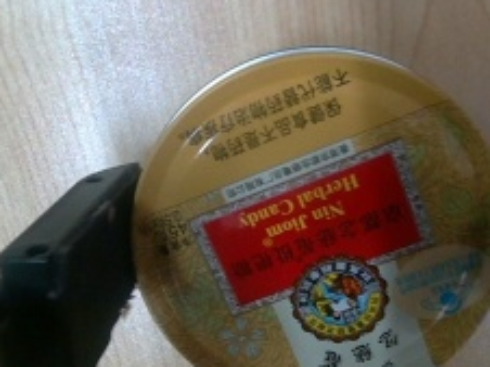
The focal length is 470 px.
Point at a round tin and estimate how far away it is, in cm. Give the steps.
Location: (321, 233)
Edges: (165, 130), (473, 329)
Apparent span = sqrt((473 - 165)^2 + (329 - 130)^2) = 367 px
True span ≈ 6.1 cm
Depth = focal length * true span / apparent span = 470 * 6.1 / 367 = 7.8 cm
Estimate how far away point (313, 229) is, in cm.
7.5
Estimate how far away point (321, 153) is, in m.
0.072
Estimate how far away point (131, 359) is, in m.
0.120
